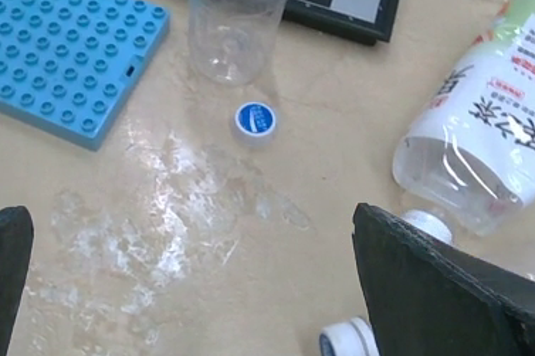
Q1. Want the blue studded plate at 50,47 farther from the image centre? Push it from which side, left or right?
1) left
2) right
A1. 2

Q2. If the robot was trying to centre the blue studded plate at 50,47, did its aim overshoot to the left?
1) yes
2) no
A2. 2

